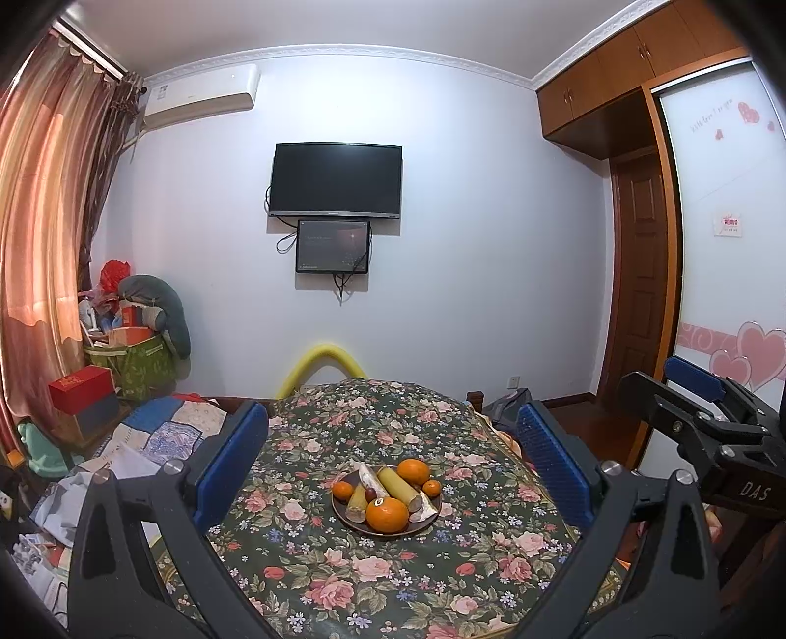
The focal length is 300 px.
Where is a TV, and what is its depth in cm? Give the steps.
Location: (334, 247)
Edge pixels: (296, 245), (369, 248)
Size in the image = sqrt((369 - 296)**2 + (248 - 245)**2) = 73 px
Actual size ~ 39.5 cm
Depth = focal length * actual size / size in the image = 300 * 39.5 / 73 = 162.3 cm
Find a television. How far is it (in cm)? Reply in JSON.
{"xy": [318, 178], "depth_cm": 149.3}
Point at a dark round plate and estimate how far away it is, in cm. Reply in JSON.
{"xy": [353, 478], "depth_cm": 52.4}
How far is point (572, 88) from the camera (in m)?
1.27
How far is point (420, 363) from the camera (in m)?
1.84
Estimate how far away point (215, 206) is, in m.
1.48
